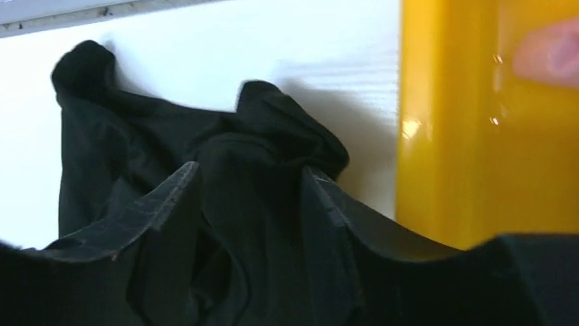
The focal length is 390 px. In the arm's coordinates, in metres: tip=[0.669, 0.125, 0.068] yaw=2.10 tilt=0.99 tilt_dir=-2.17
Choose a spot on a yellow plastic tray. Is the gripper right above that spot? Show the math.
Yellow plastic tray: at (489, 137)
Going straight down, the gripper lands at: (281, 166)
Gap right in the image ≈ 0.078 m
Gap up in the image ≈ 0.014 m
Image right, in the arm's axes = (cos(yaw), sin(yaw)) = (cos(2.10), sin(2.10)) = (-0.505, 0.863)
Image up, in the arm's axes = (-sin(yaw), cos(yaw)) = (-0.863, -0.505)
Move = gap right × image right + gap up × image up = 0.078 × (-0.505, 0.863) + 0.014 × (-0.863, -0.505) = (-0.051, 0.060) m
New position = tip + move = (0.669, 0.125) + (-0.051, 0.060) = (0.618, 0.185) m
Distance to move = √((-0.051)² + 0.060²) = 0.079 m
Lined up (within 0.02 m)? 0.079 ≥ 0.02, so no
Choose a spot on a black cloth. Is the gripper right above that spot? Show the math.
Black cloth: at (125, 140)
Going straight down, the gripper lands at: (281, 166)
Gap right in the image ≈ -0.118 m
Gap up in the image ≈ 0.006 m
Image right, in the arm's axes = (cos(yaw), sin(yaw)) = (cos(2.10), sin(2.10)) = (-0.505, 0.863)
Image up, in the arm's axes = (-sin(yaw), cos(yaw)) = (-0.863, -0.505)
Move = gap right × image right + gap up × image up = -0.118 × (-0.505, 0.863) + 0.006 × (-0.863, -0.505) = (0.054, -0.105) m
New position = tip + move = (0.669, 0.125) + (0.054, -0.105) = (0.723, 0.020) m
Distance to move = √(0.054² + (-0.105)²) = 0.118 m
Lined up (within 0.02 m)? 0.118 ≥ 0.02, so no
